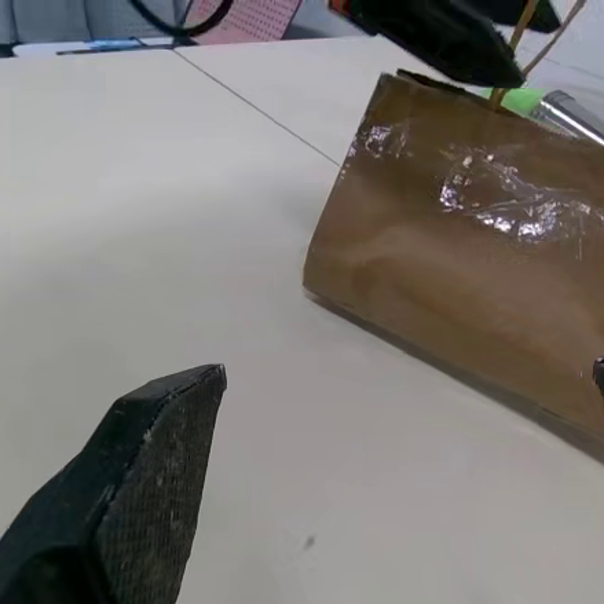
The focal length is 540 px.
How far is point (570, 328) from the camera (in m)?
0.26
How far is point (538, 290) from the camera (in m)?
0.26
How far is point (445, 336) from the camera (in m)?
0.28
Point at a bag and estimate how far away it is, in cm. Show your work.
Location: (529, 275)
Opposite edges: (461, 373), (578, 140)
Apparent size = sqrt((578 - 461)^2 + (373 - 140)^2) = 261 px
Real size: about 12.8 cm
Distance = focal length * real size / apparent size = 540 * 12.8 / 261 = 26.5 cm
